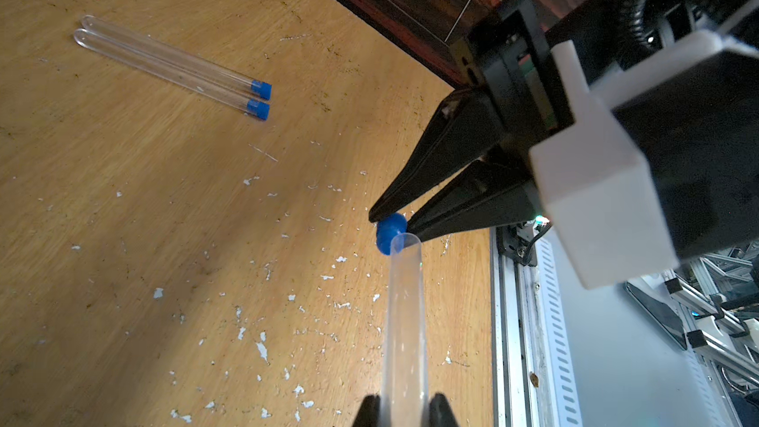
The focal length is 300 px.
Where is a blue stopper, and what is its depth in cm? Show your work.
Pixel: (394, 224)
Opposite edges: (377, 247), (401, 214)
Span in pixels = √((401 − 377)² + (247 − 214)²) = 41 px
Real span ≈ 2.2 cm
Depth = focal length × real span / span in pixels = 300 × 2.2 / 41 = 16.1 cm
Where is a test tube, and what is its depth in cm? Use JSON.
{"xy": [88, 39], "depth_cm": 27.4}
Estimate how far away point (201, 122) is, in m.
0.294
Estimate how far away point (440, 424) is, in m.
0.075
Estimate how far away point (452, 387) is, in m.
0.299
